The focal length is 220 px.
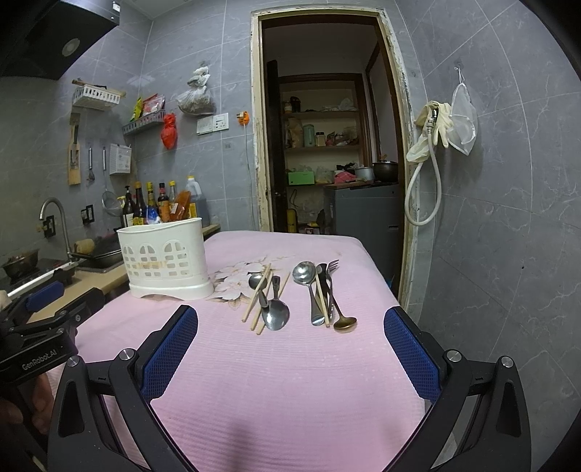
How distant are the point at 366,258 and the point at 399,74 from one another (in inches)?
38.75

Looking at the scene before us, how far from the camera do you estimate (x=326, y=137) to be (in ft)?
6.899

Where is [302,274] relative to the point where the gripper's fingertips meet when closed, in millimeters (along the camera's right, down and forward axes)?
(23, 18, 255)

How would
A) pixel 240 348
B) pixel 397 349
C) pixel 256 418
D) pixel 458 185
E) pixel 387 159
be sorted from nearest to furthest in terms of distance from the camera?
pixel 397 349
pixel 256 418
pixel 240 348
pixel 458 185
pixel 387 159

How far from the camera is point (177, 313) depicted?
9.2 centimetres

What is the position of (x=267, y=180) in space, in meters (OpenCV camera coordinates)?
(-0.097, -0.295, 1.027)

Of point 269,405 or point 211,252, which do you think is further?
point 211,252

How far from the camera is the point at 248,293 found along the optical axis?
36.3 centimetres

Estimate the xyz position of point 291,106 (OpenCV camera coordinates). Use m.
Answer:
(0.029, -1.407, 2.005)

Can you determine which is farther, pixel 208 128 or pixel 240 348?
pixel 208 128

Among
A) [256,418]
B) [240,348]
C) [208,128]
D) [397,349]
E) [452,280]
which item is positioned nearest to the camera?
[397,349]

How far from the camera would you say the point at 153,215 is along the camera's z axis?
3.021ft

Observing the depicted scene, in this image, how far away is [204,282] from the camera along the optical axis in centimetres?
35.7

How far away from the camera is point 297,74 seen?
6.025ft

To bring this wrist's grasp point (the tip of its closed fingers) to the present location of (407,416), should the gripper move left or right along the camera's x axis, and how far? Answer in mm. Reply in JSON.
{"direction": "right", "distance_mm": 94}

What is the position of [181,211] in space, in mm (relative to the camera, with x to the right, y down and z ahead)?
(-490, -144, 933)

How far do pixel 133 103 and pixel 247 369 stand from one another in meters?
1.484

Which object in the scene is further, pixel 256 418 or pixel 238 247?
pixel 238 247

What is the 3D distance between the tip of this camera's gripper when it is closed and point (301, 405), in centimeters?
10.2

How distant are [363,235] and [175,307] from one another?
1246 millimetres

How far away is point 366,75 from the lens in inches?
66.18

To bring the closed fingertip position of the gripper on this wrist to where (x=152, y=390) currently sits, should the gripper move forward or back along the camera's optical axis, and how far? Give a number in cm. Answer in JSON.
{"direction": "back", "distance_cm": 7.3}

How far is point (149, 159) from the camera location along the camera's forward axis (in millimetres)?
1015

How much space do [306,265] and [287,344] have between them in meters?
0.178

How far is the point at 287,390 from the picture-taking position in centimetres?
16.9

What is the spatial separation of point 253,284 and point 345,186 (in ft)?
3.646

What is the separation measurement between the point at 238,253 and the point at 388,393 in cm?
47.8
